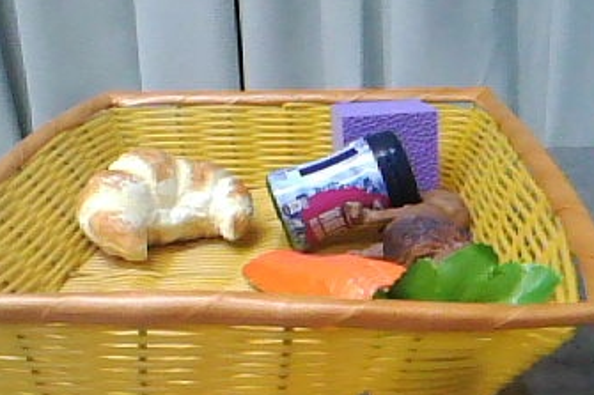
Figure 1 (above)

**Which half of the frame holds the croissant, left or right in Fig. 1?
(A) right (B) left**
(B) left

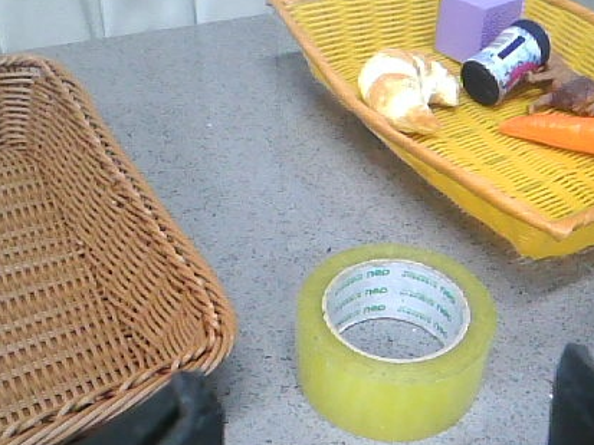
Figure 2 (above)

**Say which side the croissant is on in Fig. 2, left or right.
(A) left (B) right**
(B) right

